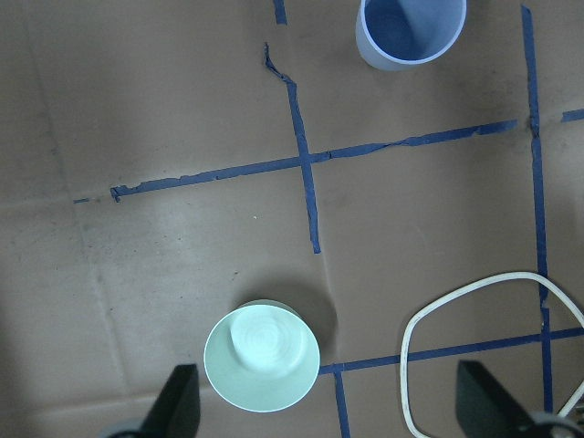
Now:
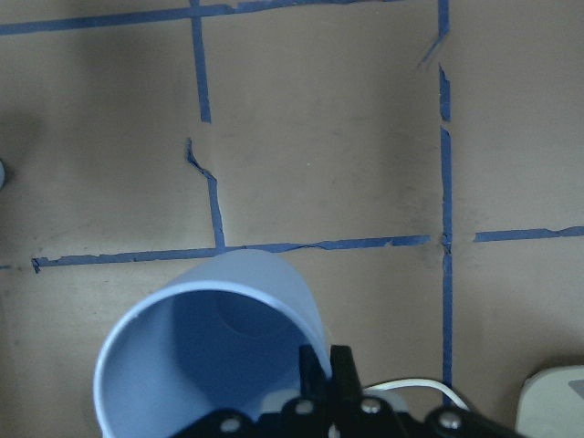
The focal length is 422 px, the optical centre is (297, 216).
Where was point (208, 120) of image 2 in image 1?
[284, 22]
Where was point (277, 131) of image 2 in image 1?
[355, 26]
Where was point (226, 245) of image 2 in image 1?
[310, 152]
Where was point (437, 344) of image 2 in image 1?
[531, 234]
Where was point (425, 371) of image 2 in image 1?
[520, 264]
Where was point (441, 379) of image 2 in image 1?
[536, 270]
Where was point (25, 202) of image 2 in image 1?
[99, 128]
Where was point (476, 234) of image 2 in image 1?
[563, 114]
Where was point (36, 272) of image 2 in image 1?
[117, 202]
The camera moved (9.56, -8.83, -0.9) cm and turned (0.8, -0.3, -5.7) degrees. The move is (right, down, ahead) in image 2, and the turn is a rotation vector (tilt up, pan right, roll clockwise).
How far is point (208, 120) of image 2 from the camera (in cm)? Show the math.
In image 1: (284, 22)
Lens distortion: small
With the camera's turn undone = (284, 22) rotated by (-0.8, 0.3, 5.7) degrees = (305, 29)
Disparity in x = 305 - 208 = 97 px
Pixels from centre = 305 - 297 = 8 px
Depth = (focal length * move right - pixels from centre * move ahead) / disparity = (422 * 9.56 - 8 * (-0.9)) / 97 = (4034.32 - (-7.2)) / 97 = 4041.52 / 97 = 41.7 cm
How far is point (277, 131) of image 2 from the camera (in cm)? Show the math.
In image 1: (355, 26)
Lens distortion: small
With the camera's turn undone = (355, 26) rotated by (-0.8, 0.3, 5.7) degrees = (375, 40)
Disparity in x = 375 - 277 = 98 px
Pixels from centre = 375 - 297 = 78 px
Depth = (focal length * move right - pixels from centre * move ahead) / disparity = (422 * 9.56 - 78 * (-0.9)) / 98 = (4034.32 - (-70.2)) / 98 = 4104.52 / 98 = 41.9 cm
